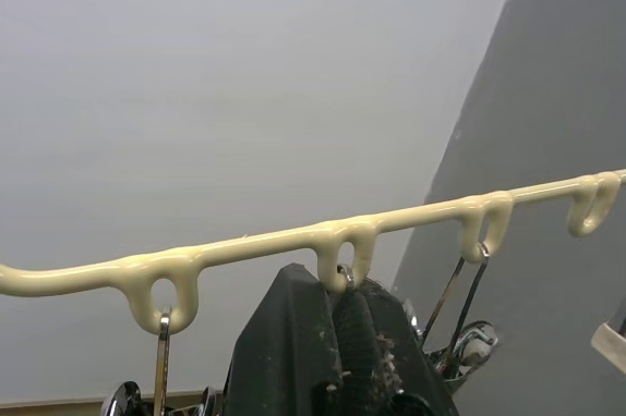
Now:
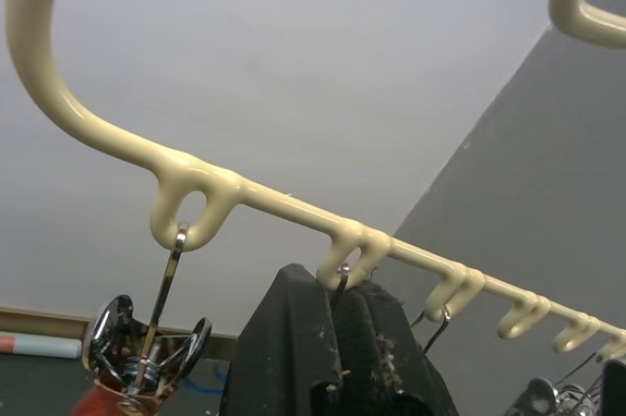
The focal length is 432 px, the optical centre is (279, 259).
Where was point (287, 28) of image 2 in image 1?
[246, 64]
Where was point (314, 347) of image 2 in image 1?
on the gripper
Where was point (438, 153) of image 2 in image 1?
[433, 152]
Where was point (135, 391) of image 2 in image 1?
on the gripper
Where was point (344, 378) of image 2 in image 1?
on the gripper
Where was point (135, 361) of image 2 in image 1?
on the gripper
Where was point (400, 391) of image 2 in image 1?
on the gripper
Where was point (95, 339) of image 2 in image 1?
on the gripper
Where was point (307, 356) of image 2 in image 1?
on the gripper
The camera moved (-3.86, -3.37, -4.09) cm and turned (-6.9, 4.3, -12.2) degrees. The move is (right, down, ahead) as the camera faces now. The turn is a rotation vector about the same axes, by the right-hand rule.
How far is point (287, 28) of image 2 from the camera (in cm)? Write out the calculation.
Match in image 1: (246, 64)
Lens distortion: small
Corrected for the turn = (246, 64) rotated by (6.9, -4.3, 12.2) degrees = (261, -10)
Parallax in y = -10 - 28 = -38 px
Pixels from centre = -10 - 259 = -269 px
Depth = (focal length * move down - pixels from centre * move ahead) / parallax = (432 * (-3.37) - (-269) * (-4.09)) / (-38) = (-1455.84 - 1100.21) / (-38) = -2556.05 / (-38) = 67.3 cm
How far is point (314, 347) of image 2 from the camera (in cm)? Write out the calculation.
Match in image 1: it moves with the camera, so can't triangulate
Depth: about 6.5 cm
